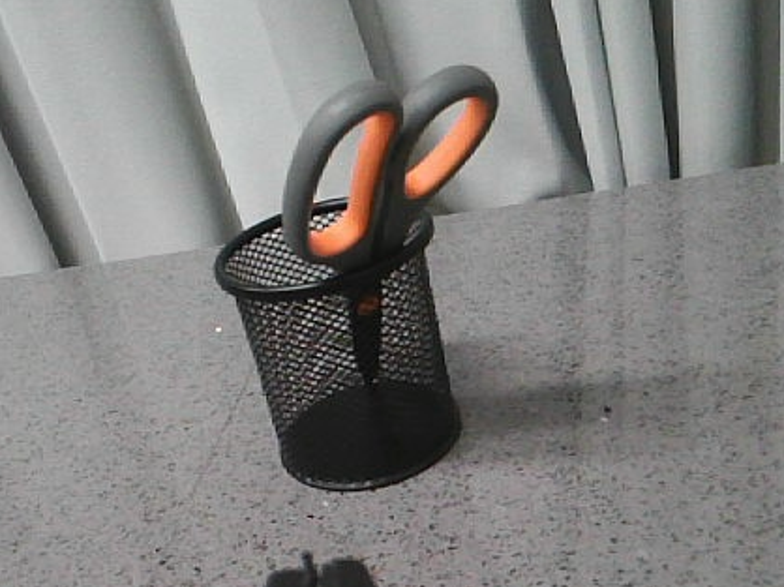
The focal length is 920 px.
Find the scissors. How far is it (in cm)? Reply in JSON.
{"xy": [391, 190], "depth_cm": 30.3}
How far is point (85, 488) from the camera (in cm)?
42.9
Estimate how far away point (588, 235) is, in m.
0.535
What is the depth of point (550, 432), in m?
0.382
